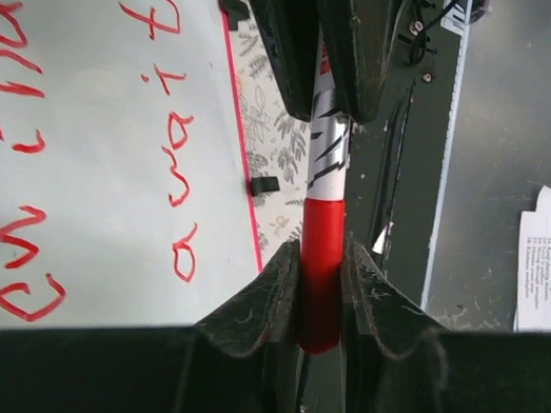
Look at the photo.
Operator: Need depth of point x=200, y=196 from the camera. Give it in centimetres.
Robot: 30.5 centimetres, roughly.
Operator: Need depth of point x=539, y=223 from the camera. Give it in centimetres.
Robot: 54.4 centimetres, roughly.
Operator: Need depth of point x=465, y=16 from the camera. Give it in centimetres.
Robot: 50.0 centimetres, roughly.
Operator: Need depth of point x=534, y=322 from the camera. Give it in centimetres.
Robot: 53.5 centimetres, roughly.
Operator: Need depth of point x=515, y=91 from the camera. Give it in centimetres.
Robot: 53.4 centimetres, roughly.
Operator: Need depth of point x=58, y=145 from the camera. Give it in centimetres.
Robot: 20.4 centimetres, roughly.
